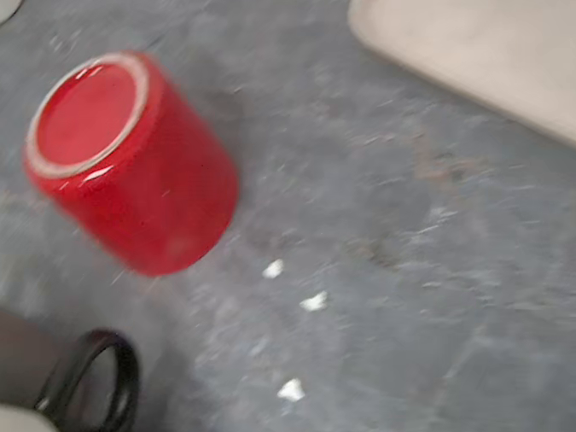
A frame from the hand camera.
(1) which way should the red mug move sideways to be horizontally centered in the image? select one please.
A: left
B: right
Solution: B
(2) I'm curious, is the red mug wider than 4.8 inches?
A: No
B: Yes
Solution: A
